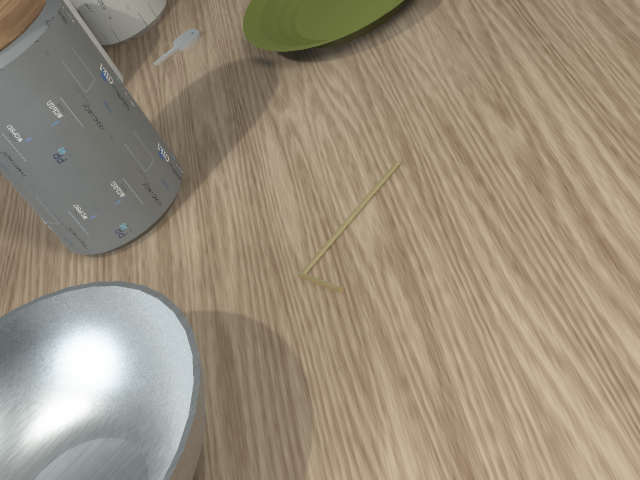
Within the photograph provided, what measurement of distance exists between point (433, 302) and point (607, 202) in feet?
0.288

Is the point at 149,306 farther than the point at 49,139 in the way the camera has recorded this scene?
No

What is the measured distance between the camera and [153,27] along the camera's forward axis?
77.8 cm

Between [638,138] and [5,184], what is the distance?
445 millimetres

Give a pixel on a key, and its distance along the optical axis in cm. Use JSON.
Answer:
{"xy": [181, 44], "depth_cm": 72.7}

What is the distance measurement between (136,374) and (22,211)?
24.1cm

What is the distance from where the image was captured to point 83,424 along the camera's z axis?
1.567 feet

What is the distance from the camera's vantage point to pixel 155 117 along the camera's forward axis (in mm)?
673

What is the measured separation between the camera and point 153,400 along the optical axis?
458mm

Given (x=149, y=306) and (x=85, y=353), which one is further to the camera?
(x=85, y=353)

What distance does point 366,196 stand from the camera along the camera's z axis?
508 millimetres

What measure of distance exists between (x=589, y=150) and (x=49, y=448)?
11.53 inches

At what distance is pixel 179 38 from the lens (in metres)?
0.736

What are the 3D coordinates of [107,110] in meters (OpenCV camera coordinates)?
(-0.115, -0.070, 0.538)

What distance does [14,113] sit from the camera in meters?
0.509

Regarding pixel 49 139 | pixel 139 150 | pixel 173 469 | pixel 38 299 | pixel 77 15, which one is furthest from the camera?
pixel 77 15

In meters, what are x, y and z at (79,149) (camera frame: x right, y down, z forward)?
(-0.129, -0.048, 0.531)

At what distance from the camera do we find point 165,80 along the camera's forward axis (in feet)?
2.314
